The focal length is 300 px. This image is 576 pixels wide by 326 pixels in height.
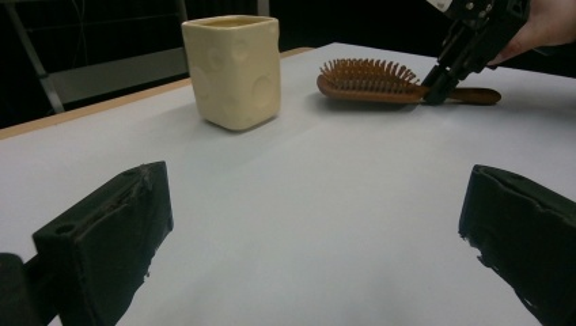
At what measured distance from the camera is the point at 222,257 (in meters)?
0.19

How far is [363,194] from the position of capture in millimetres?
240

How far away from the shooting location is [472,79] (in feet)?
1.55

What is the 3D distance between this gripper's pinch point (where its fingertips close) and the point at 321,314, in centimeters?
8.6

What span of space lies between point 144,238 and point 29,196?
9.67 inches

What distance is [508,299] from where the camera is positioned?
0.16 m

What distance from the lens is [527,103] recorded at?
1.284 ft

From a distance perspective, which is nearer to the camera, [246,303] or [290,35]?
[246,303]

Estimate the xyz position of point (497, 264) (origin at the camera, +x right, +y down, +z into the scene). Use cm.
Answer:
(5.6, 2.7, 7.8)

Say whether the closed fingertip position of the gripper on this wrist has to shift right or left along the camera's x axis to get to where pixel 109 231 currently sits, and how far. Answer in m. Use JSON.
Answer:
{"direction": "left", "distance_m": 0.048}

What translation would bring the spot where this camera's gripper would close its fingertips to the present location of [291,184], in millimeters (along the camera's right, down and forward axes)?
(-7, 10, 140)

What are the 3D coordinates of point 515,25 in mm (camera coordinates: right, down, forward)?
(230, -140, 296)

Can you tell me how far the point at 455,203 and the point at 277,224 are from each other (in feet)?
0.46

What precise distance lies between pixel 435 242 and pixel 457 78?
0.24 m

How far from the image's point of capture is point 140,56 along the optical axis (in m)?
1.62

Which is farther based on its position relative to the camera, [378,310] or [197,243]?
[197,243]

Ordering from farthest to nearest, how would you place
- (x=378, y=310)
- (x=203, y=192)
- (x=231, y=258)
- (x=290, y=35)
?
1. (x=290, y=35)
2. (x=203, y=192)
3. (x=231, y=258)
4. (x=378, y=310)

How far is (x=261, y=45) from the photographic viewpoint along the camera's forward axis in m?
0.30

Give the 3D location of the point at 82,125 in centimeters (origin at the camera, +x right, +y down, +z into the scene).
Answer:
(-25.2, -4.6, 35.8)

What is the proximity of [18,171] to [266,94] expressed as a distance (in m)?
0.25

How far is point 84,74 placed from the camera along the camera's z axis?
147.1 cm

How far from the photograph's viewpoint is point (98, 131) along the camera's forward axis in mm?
345

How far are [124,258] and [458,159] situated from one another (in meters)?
0.29

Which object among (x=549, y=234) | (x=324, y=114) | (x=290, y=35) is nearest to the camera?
(x=549, y=234)

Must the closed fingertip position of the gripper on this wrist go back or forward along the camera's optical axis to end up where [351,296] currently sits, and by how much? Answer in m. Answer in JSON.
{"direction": "forward", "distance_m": 0.052}

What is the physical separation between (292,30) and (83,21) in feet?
3.33

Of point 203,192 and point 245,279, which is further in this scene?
point 203,192
